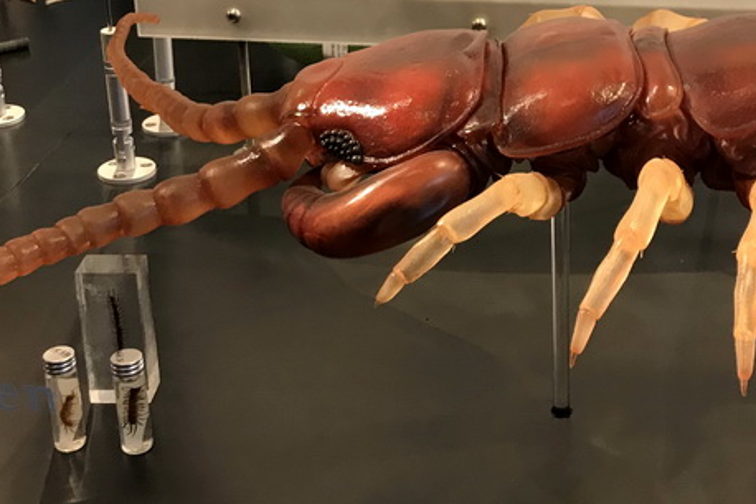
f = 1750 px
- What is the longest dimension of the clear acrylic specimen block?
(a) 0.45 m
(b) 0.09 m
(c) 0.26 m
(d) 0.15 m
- (b)
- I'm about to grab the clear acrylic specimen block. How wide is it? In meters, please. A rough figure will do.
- 0.04 m.
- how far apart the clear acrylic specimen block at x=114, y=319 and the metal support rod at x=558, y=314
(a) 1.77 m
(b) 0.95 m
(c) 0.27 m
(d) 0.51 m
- (c)
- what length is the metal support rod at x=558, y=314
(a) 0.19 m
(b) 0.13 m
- (b)
